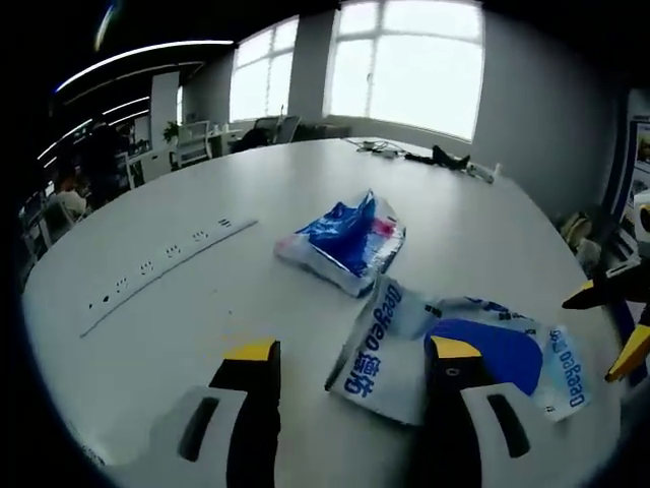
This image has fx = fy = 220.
farther from camera (pixel (x=316, y=258) vs the white-and-blue pouch at pixel (x=396, y=358)): pixel (x=316, y=258)
depth reading for pixel (x=288, y=329): 14.4 centimeters
nearer the camera, pixel (x=354, y=331) or pixel (x=457, y=214): pixel (x=354, y=331)
